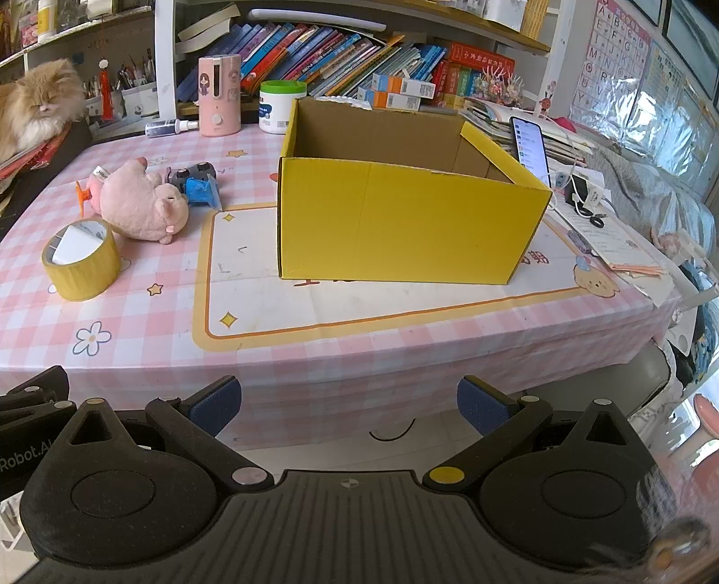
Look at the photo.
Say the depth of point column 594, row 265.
approximately 15.9 in
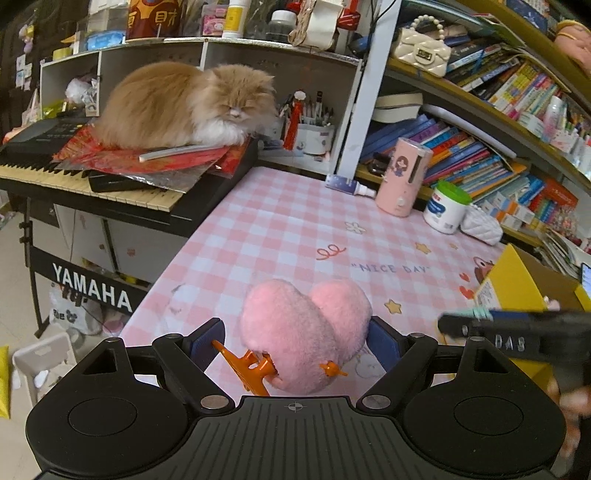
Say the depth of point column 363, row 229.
approximately 19.4 in
